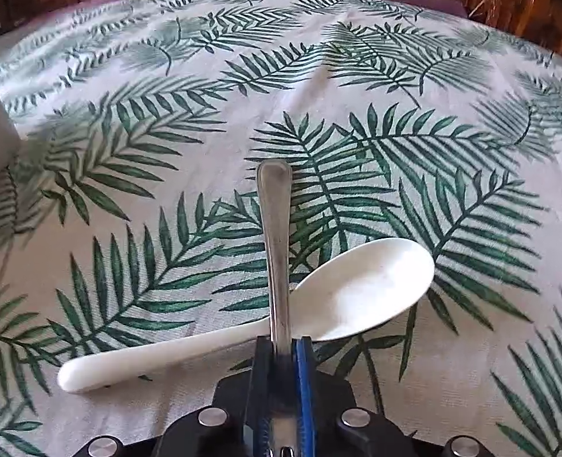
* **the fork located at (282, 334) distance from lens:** 0.125 m
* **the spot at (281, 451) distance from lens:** 0.100 m
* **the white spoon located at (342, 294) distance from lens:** 0.134 m
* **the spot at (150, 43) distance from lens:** 0.328 m
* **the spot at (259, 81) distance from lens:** 0.250 m
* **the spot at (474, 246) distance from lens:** 0.153 m
